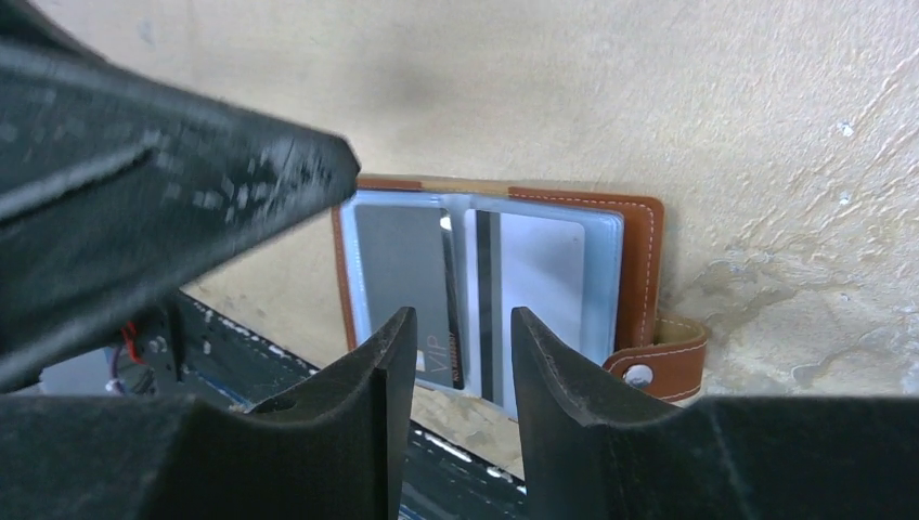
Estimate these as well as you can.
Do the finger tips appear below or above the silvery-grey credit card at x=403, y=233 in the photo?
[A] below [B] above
[A] below
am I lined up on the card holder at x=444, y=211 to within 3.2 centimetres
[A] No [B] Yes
[B] Yes
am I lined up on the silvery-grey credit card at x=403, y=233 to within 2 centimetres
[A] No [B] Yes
[A] No
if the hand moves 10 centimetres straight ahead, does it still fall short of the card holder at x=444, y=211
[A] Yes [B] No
[B] No
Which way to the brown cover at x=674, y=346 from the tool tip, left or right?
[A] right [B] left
[A] right
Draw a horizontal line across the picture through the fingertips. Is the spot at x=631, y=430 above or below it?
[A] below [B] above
[A] below
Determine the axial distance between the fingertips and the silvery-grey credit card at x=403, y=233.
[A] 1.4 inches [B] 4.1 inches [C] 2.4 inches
[C] 2.4 inches
